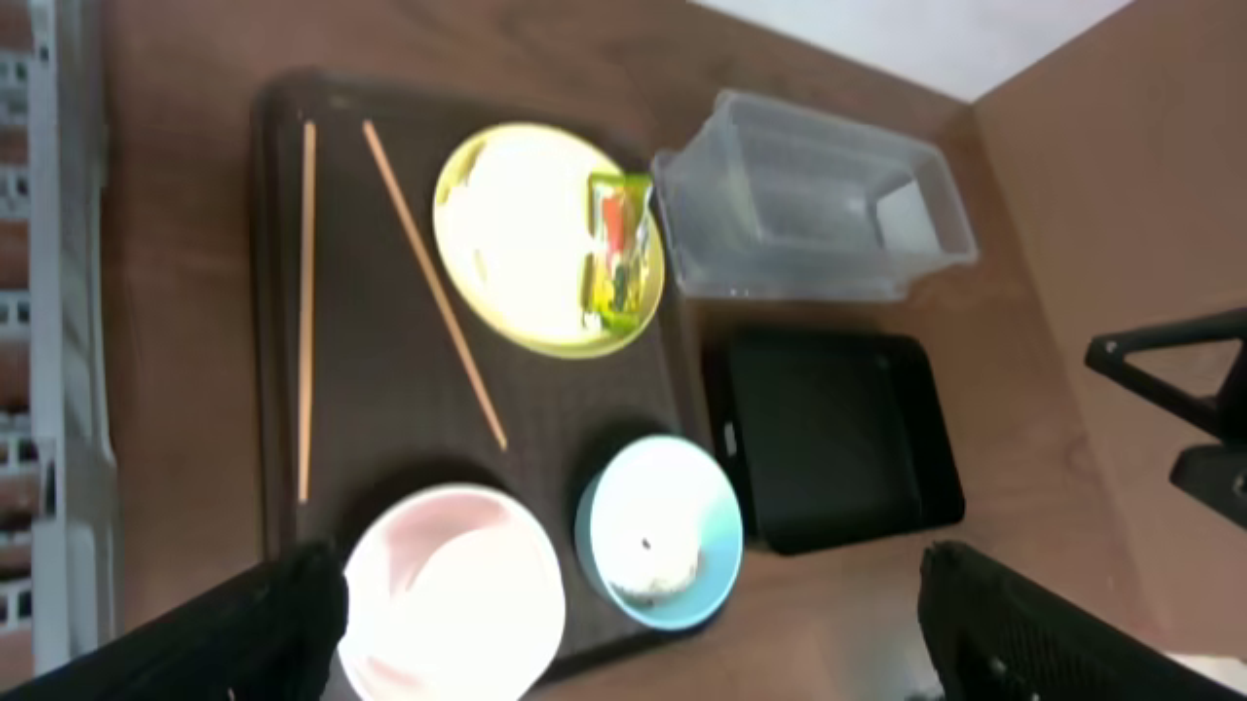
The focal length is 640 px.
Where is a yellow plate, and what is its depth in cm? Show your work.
Position in the image: (513, 236)
Opposite edges: (474, 134), (619, 347)
Size in the image = sqrt((619 - 474)^2 + (347 - 134)^2) = 258 px
Physical size: about 18.6 cm
Depth = focal length * physical size / size in the image = 640 * 18.6 / 258 = 46.1 cm
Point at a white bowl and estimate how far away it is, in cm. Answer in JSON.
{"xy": [456, 610], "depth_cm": 36.6}
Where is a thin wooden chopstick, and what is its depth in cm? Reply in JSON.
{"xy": [371, 133], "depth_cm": 42.9}
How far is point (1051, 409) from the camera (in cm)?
83.0
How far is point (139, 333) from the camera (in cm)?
33.1
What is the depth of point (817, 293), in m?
0.64
